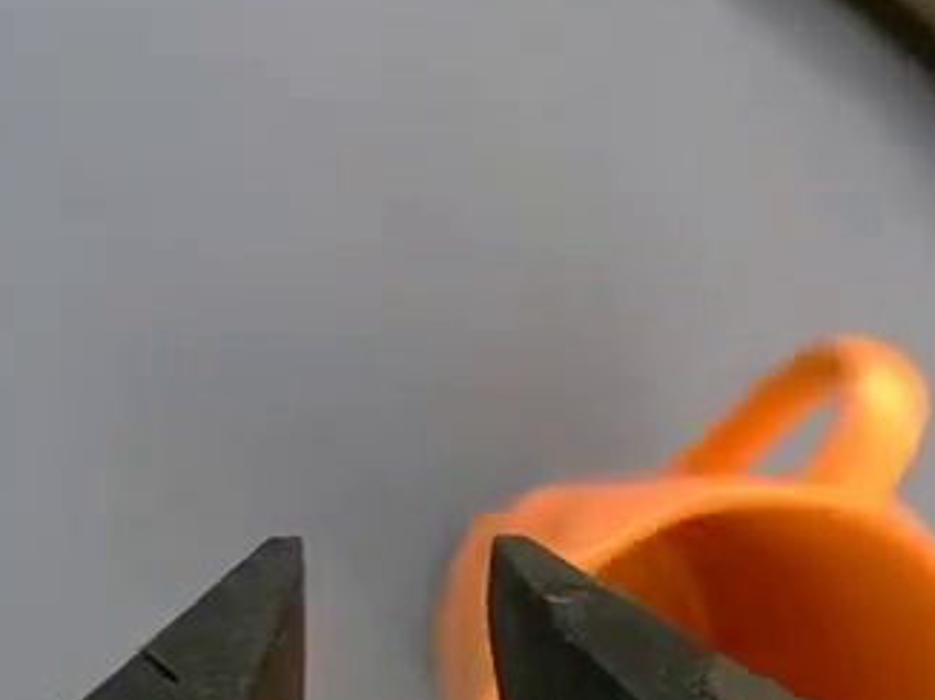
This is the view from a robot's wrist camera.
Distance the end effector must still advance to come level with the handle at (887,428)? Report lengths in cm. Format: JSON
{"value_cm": 6.6}
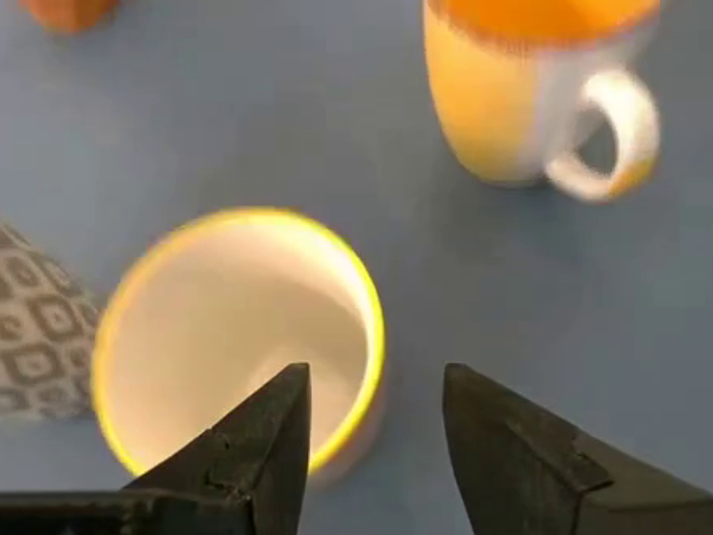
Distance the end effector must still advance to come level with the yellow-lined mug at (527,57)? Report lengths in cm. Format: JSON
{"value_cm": 8.8}
